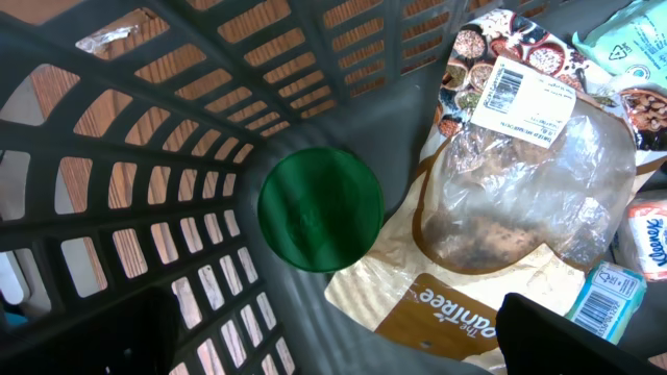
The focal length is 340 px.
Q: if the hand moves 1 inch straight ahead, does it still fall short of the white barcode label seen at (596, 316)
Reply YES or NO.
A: YES
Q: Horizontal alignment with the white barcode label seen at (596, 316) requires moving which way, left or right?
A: right
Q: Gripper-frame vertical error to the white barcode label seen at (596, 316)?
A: down 7.5 cm
